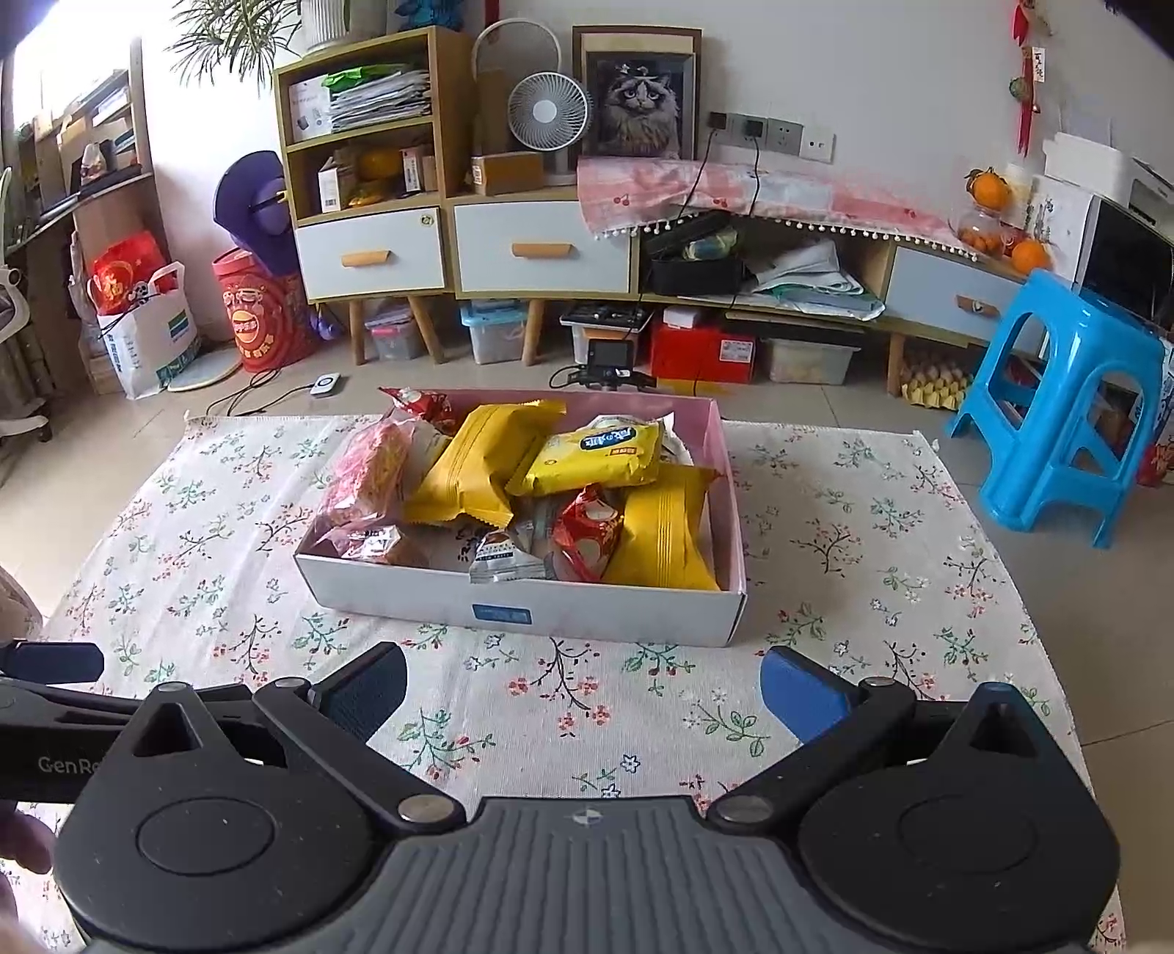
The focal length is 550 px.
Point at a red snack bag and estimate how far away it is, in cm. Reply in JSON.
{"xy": [588, 525], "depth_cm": 28.2}
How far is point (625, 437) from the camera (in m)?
0.32
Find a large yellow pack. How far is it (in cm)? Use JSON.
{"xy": [613, 455], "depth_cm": 30.1}
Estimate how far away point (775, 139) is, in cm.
99.8
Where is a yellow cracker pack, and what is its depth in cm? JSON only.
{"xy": [499, 439], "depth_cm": 31.8}
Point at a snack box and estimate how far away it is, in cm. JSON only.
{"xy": [544, 607], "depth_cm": 27.9}
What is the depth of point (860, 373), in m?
1.22
